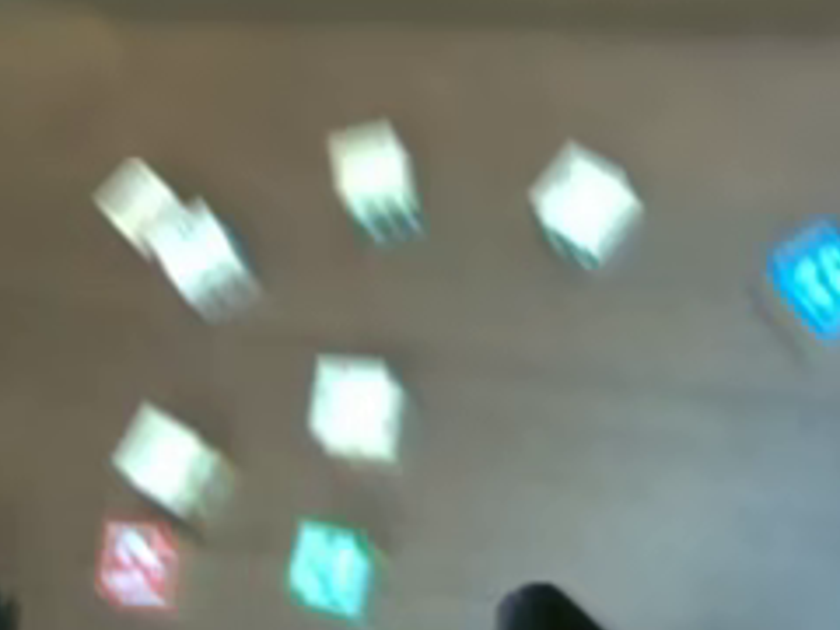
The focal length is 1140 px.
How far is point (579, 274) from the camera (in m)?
0.48
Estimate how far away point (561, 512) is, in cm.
44.1
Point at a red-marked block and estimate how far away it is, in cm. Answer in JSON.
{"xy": [138, 565], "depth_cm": 45.9}
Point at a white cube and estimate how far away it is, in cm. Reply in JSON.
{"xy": [582, 194], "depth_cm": 45.8}
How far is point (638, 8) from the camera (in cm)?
51.0
